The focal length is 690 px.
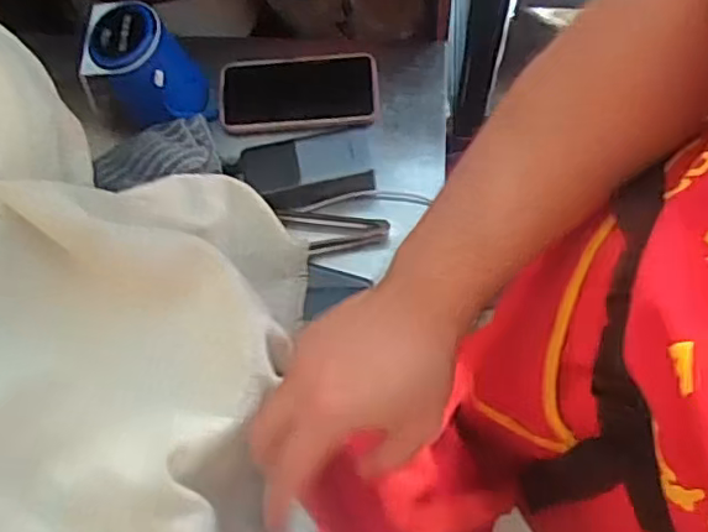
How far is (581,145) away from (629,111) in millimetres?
31

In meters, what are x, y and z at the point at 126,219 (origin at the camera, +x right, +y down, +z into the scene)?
(-0.179, -0.037, 0.559)

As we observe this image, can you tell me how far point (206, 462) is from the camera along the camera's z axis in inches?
21.03

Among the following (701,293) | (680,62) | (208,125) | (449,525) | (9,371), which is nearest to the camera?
(701,293)

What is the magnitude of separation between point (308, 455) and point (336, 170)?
0.358 metres

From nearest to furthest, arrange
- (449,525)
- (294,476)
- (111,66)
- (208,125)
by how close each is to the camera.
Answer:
(294,476), (449,525), (111,66), (208,125)

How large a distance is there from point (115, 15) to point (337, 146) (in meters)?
0.245

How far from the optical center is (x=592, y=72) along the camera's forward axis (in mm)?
373

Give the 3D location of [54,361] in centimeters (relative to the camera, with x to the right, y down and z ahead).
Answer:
(-22.6, 7.2, 53.9)

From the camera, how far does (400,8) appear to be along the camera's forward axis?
3.243ft

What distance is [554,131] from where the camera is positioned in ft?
1.254

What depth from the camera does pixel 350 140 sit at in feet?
2.327

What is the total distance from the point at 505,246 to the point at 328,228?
35.8 cm

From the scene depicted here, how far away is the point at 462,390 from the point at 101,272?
315 millimetres

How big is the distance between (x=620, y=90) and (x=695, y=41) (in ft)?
0.145

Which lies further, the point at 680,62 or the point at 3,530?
the point at 3,530

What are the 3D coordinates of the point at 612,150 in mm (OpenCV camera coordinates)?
(145, -65, 383)

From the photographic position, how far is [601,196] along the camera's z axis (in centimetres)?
39.7

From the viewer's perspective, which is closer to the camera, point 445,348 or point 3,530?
point 445,348

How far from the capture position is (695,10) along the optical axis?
1.152 ft

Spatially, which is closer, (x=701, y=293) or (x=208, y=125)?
(x=701, y=293)

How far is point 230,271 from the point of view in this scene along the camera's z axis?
58.5 cm

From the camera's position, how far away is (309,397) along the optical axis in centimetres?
40.0
